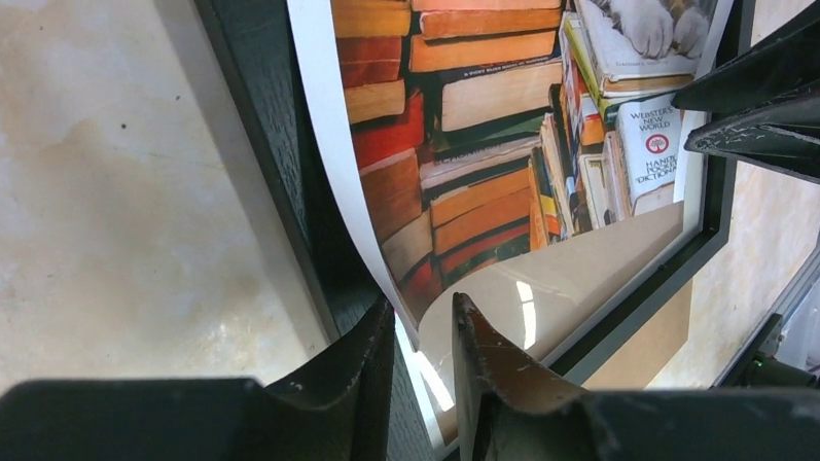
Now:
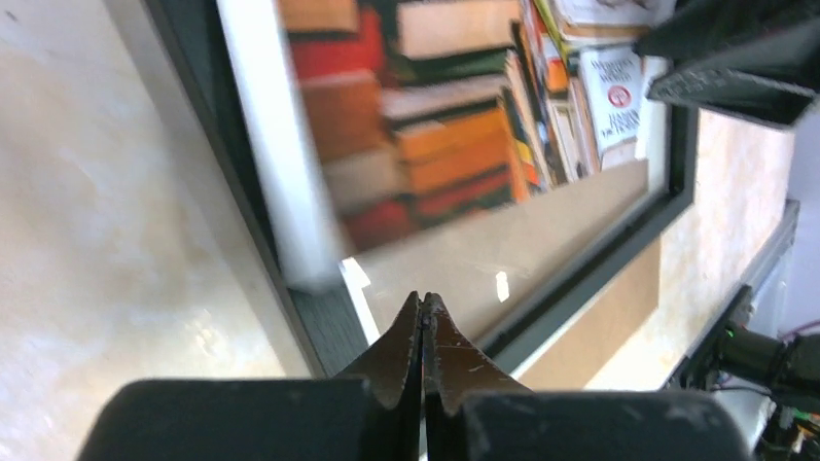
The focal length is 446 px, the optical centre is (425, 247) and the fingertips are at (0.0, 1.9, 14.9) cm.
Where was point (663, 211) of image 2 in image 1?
[698, 251]
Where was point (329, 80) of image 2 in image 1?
[382, 162]
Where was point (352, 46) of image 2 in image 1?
[400, 128]
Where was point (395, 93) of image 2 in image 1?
[430, 164]
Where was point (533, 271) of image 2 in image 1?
[565, 315]
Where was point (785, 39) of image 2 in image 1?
out of view
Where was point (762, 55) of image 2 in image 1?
[804, 112]
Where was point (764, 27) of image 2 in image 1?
[807, 87]
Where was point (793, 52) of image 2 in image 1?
out of view
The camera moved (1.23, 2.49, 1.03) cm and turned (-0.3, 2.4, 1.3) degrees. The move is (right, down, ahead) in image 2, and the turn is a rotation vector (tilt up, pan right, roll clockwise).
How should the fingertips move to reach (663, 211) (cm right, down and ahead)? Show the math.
In image 1: (698, 251)
Lens distortion: small
Without the rotation = (698, 251) rotated by (0.3, -2.4, -1.3) degrees = (673, 243)
Shift in y = 243 - 211 = 32 px
Pixels from centre = 243 - 247 = -4 px
Depth = (focal length × move down - pixels from centre × move ahead) / shift = (446 × 2.49 - (-4) × 1.03) / 32 = (1110.54 - (-4.12)) / 32 = 1114.66 / 32 = 34.8 cm
Right of the camera ≈ 18.8 cm
Down from the camera ≈ -2.8 cm
From the fingertips = (right, down, depth) - fingertips = (18.8, -2.8, 34.8) - (0.0, 1.9, 14.9) = (18.8, -4.7, 19.9) cm
Between the fingers? no
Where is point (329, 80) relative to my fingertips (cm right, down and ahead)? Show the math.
In image 1: (382, 162)
Lens distortion: small
Without the rotation = (382, 162) rotated by (0.3, -2.4, -1.3) degrees = (361, 160)
Shift in y = 160 - 80 = 80 px
Pixels from centre = 160 - 247 = -87 px
Depth = (focal length × move down - pixels from centre × move ahead) / shift = (446 × 2.49 - (-87) × 1.03) / 80 = (1110.54 - (-89.61)) / 80 = 1200.15 / 80 = 15.0 cm
Right of the camera = (x - centre x) × depth / focal length = (329 - 425) × 15.0 / 446 = -3.2 cm
Down from the camera = (y - centre y) × depth / focal length = (80 - 247) × 15.0 / 446 = -5.6 cm
From the fingertips = (right, down, depth) - fingertips = (-3.2, -5.6, 15.0) - (0.0, 1.9, 14.9) = (-3.2, -7.5, 0.1) cm
Between the fingers? no
